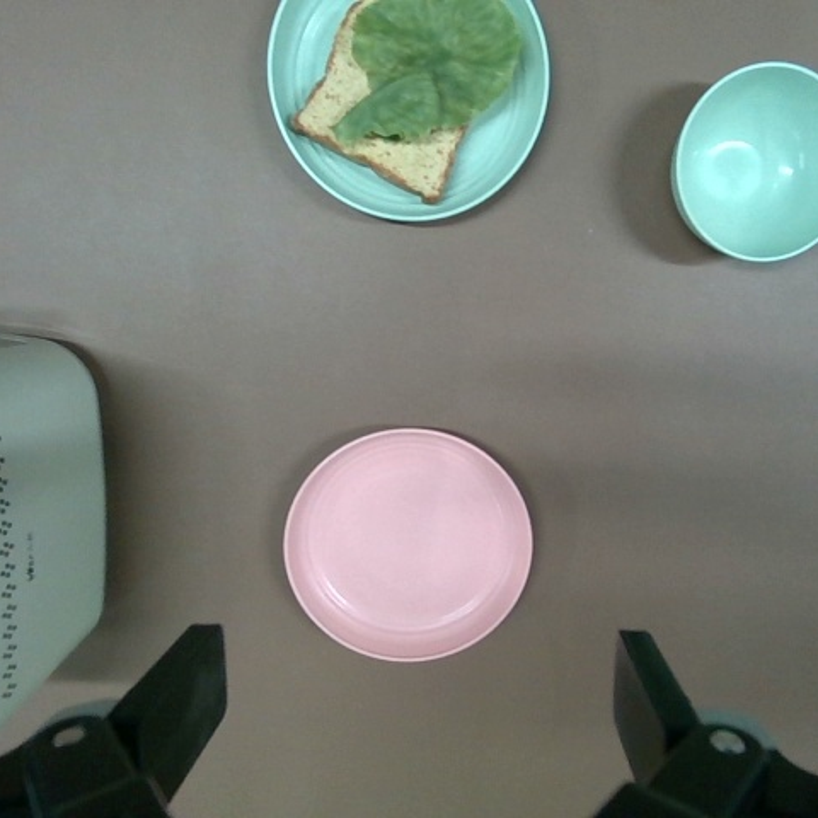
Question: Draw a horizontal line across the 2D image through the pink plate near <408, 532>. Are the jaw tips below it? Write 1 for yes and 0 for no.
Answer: 1

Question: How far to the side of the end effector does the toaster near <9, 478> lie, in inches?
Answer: left: 10.2 in

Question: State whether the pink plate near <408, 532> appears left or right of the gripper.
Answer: left

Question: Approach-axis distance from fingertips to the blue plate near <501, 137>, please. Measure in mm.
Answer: 346 mm

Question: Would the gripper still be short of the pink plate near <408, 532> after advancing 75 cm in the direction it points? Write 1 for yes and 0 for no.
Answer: 0

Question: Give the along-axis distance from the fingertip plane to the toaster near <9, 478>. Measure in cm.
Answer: 22.3 cm

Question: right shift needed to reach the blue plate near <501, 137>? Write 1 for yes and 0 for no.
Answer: 1

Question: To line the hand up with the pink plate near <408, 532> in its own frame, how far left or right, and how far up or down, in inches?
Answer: left: 1.4 in, down: 2.7 in

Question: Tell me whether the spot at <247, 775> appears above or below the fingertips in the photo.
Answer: below

